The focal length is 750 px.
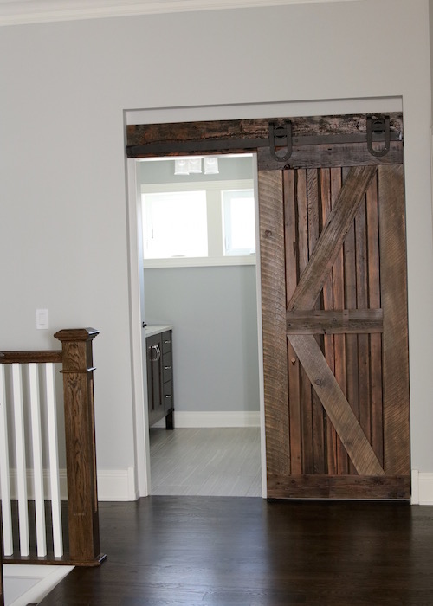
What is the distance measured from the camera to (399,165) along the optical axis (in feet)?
14.0

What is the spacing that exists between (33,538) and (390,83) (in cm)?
314

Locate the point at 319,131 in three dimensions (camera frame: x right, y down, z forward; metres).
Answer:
(0.60, -0.99, 4.34)

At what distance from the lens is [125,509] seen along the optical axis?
4309mm

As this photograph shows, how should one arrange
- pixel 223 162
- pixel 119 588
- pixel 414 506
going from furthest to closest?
1. pixel 223 162
2. pixel 414 506
3. pixel 119 588

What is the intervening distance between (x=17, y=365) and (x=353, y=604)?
181 cm

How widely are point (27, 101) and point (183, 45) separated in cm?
100

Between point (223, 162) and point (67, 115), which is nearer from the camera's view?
point (67, 115)

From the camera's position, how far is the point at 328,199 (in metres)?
4.33

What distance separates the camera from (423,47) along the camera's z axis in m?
4.19

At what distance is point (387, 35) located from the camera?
4.22 m

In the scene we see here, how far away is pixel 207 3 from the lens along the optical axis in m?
4.31

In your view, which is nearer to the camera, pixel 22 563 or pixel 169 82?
pixel 22 563

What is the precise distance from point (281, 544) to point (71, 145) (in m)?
2.58

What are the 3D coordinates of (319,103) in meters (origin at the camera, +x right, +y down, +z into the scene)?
(0.59, -1.15, 4.35)

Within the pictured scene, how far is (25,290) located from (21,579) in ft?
5.72

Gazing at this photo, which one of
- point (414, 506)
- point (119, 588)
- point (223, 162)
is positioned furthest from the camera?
point (223, 162)

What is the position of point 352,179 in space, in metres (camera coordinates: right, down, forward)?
(0.78, -0.71, 4.31)

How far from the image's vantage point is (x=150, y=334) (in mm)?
5930

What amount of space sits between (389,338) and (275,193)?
1.06m

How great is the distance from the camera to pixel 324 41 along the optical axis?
4.27 m

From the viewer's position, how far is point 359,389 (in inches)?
171
